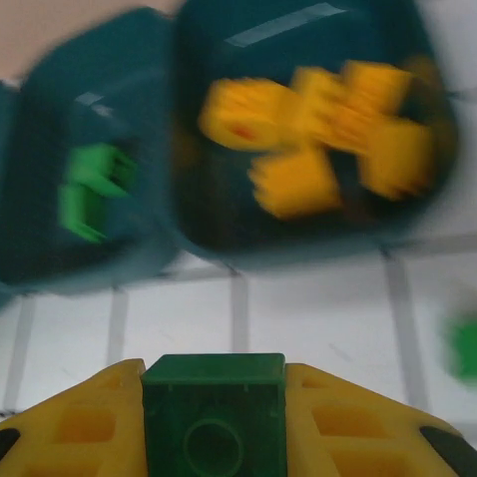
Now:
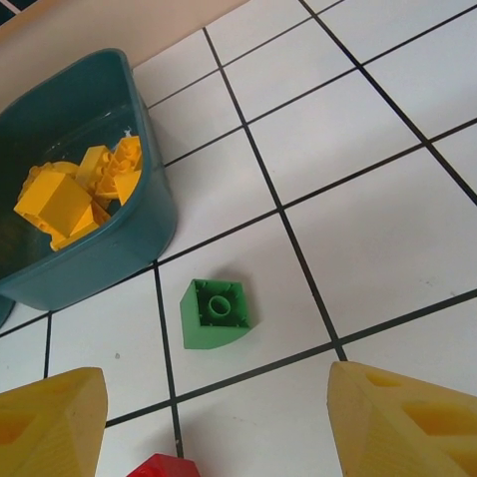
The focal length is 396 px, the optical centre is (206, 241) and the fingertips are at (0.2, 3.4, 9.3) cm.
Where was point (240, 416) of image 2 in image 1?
out of view
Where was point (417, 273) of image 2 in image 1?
out of view
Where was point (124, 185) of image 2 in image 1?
[382, 148]
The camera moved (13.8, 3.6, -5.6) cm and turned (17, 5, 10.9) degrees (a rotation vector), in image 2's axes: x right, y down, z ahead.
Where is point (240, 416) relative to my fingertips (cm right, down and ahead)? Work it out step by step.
Same point in image 1: out of view, so can't triangulate
Depth ~ 21.0 cm
Right of the camera ~ 1.9 cm
Down from the camera ~ 9.4 cm
From the fingertips = (right, down, depth) - fingertips = (1.9, 9.4, 21.0) - (0.2, 3.4, 9.3) = (1.7, 6.0, 11.7) cm
Would closing now pinch that exact spot? no
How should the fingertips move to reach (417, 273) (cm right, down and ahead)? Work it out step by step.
Same point in image 1: out of view, so can't triangulate
Depth ~ 20.8 cm
Right of the camera = (x - centre x) * depth / focal length = (417 - 206) * 20.8 / 396 = 11.1 cm
Down from the camera = (y - centre y) * depth / focal length = (273 - 241) * 20.8 / 396 = 1.7 cm
From the fingertips = (right, down, depth) - fingertips = (11.1, 1.7, 20.8) - (0.2, 3.4, 9.3) = (10.9, -1.7, 11.5) cm
Would closing now pinch that exact spot? no
